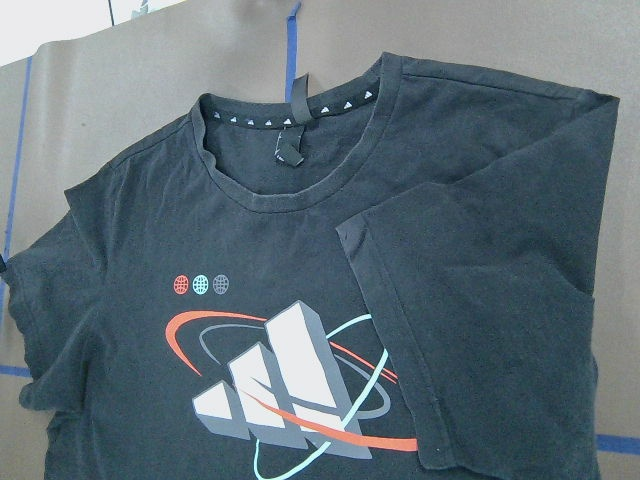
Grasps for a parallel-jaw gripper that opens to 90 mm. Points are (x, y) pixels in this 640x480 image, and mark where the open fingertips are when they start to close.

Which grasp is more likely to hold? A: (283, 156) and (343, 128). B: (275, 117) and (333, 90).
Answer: B

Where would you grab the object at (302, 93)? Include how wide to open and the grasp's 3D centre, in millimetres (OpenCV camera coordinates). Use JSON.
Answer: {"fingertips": [[285, 113], [322, 95]], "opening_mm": 37, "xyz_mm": [-15, -117, 402]}

